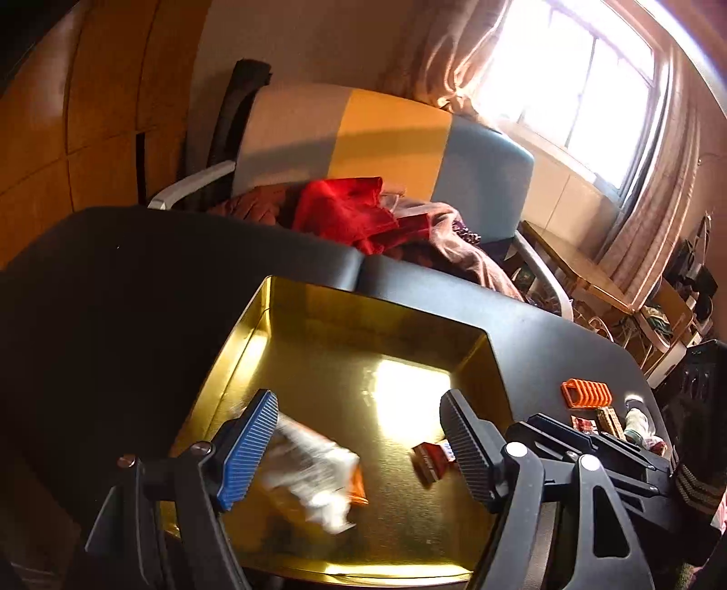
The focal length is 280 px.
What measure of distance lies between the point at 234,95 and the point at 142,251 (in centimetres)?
90.8

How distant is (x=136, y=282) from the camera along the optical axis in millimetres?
322

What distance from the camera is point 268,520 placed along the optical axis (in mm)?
169

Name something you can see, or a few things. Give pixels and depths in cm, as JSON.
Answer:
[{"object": "orange rack", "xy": [587, 394], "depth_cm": 33.1}, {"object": "chair", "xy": [363, 135], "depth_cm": 82.5}, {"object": "gold tray", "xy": [380, 307], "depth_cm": 31.7}, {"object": "small red packet", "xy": [430, 455], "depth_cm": 21.6}]

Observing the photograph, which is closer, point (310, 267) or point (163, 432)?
point (163, 432)

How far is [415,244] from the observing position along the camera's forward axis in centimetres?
65.8

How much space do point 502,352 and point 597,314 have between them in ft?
4.05

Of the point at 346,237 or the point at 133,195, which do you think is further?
the point at 133,195

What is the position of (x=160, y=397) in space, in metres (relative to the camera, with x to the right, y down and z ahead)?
(-0.197, 0.081, 0.221)

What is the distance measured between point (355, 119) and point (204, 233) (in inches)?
27.50

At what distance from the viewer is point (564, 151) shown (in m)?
0.95

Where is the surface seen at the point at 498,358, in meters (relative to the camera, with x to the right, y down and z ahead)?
(0.212, 0.062, 0.379)

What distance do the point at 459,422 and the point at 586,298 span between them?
1.68m

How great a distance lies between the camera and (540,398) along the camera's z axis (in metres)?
0.34

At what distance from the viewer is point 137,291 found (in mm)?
311

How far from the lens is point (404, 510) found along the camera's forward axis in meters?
0.20

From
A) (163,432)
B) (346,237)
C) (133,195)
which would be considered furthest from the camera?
(133,195)

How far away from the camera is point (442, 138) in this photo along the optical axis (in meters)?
0.81
